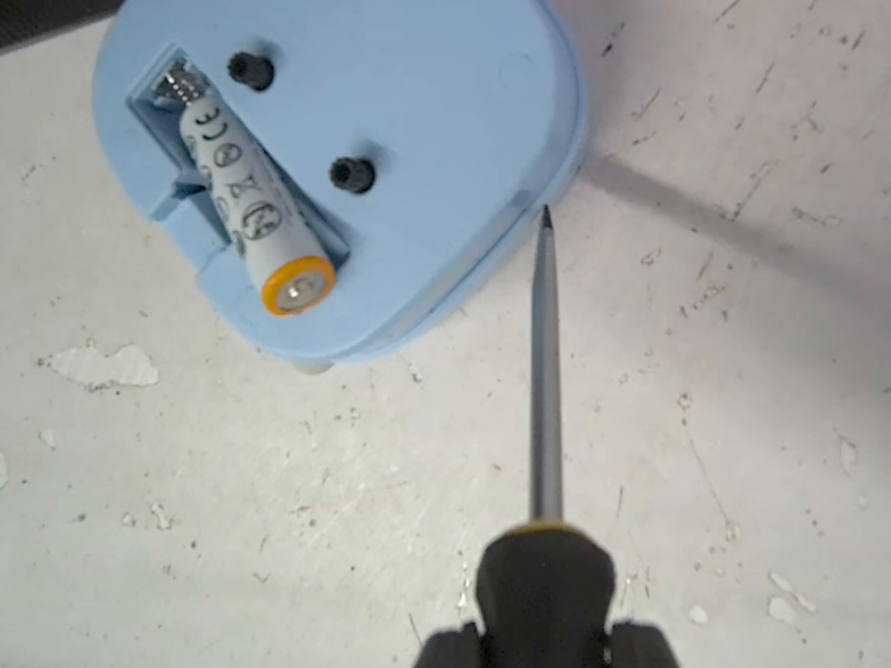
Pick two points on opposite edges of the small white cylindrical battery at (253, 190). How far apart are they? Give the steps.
Physical size ≈ 5.4 cm
Edge pixels: (194, 72), (312, 308)
Size in pixels = sqrt((312 - 194)^2 + (308 - 72)^2) = 264 px
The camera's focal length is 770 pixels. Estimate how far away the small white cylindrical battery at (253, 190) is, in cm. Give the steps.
Depth = focal length * physical size / size in pixels = 770 * 5.4 / 264 = 15.8 cm
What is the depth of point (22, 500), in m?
0.214
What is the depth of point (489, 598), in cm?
9.1
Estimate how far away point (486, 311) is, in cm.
18.7
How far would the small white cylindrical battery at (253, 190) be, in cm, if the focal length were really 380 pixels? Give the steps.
Depth = focal length * physical size / size in pixels = 380 * 5.4 / 264 = 7.8 cm
